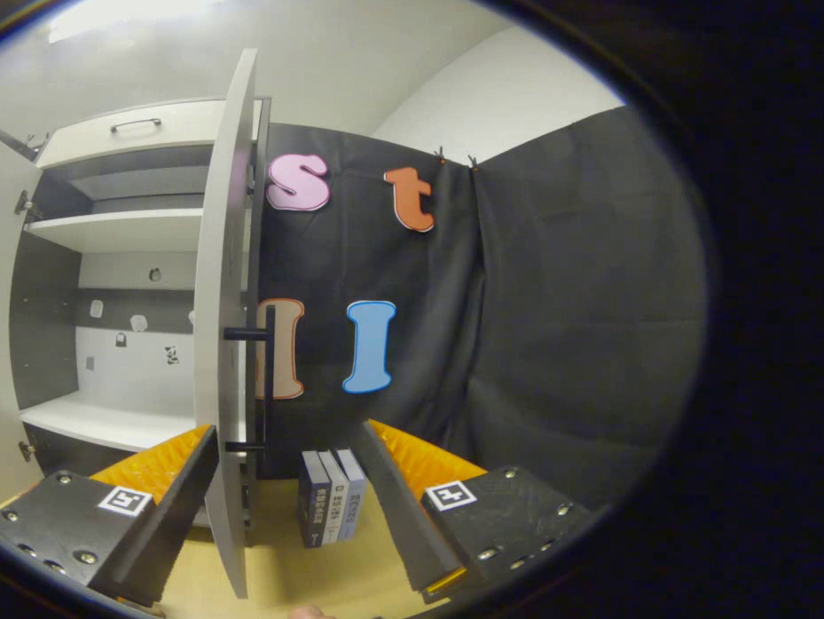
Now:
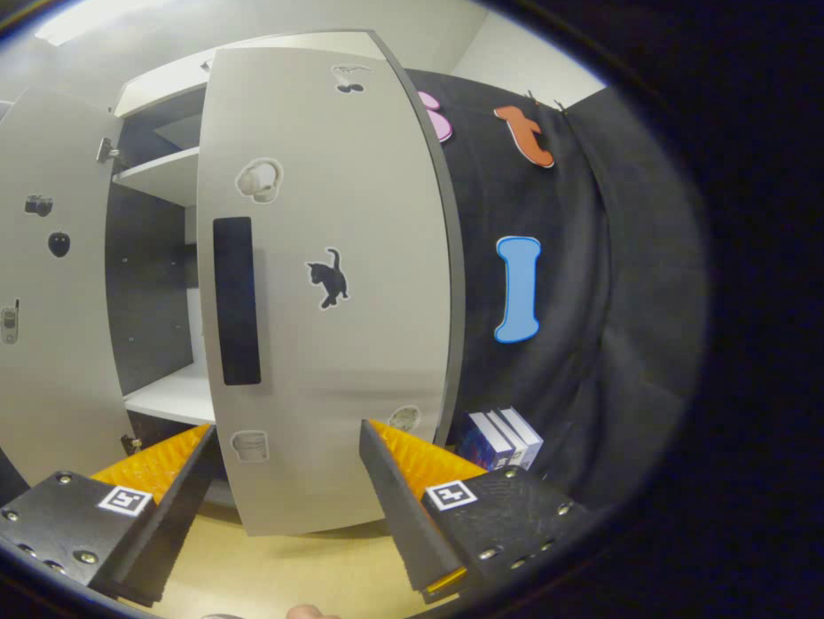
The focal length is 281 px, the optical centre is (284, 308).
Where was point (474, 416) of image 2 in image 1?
[305, 454]
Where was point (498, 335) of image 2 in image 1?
[346, 386]
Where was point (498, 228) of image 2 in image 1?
[353, 293]
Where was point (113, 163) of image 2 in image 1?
[26, 214]
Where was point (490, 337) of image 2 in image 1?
[339, 387]
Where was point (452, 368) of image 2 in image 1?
[247, 415]
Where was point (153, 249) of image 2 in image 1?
[49, 291]
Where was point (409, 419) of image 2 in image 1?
hidden
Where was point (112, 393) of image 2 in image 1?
[11, 408]
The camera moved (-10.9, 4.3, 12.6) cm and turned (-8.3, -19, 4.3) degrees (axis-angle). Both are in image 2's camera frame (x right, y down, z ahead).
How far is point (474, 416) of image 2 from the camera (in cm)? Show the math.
Match in image 1: (305, 454)
Lens distortion: too large to triangulate
Depth by eye ≈ 41.7 cm
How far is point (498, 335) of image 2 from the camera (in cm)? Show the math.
Match in image 1: (346, 386)
Lens distortion: too large to triangulate
Depth by eye ≈ 55.8 cm
